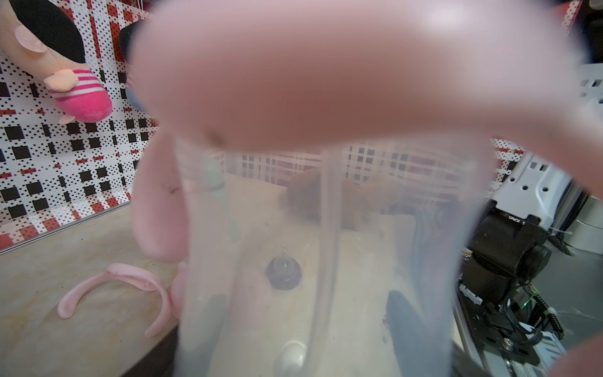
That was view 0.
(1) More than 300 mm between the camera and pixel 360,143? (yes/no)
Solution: no
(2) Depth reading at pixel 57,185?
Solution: 446 mm
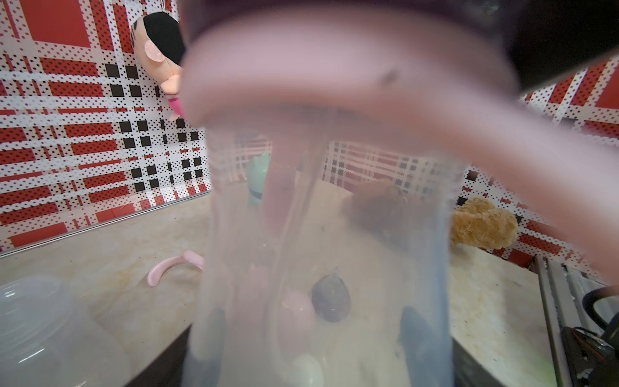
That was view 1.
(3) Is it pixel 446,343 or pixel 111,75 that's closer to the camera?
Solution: pixel 446,343
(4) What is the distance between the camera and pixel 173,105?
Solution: 436 mm
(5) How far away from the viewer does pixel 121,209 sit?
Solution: 512 mm
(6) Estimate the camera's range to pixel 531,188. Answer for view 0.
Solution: 282 mm
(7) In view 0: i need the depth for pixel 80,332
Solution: 249 mm
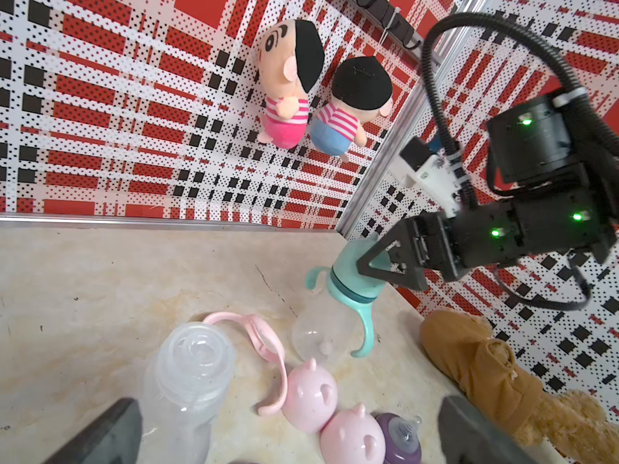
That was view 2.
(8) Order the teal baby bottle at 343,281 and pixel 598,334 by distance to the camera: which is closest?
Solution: the teal baby bottle at 343,281
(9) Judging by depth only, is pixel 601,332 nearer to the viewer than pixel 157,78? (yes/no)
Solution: no
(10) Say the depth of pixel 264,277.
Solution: 561 mm
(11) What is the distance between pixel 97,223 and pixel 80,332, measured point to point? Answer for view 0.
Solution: 279 mm
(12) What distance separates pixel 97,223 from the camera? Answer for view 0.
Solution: 448 mm
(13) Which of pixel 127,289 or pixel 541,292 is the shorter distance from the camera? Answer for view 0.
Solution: pixel 127,289
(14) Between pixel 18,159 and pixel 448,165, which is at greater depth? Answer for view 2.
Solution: pixel 18,159
